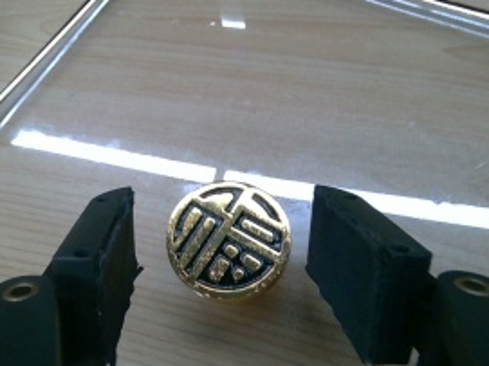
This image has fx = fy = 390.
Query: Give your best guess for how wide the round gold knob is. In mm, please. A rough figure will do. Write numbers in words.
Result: thirty-two millimetres
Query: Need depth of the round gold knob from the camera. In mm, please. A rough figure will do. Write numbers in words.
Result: one hundred two millimetres
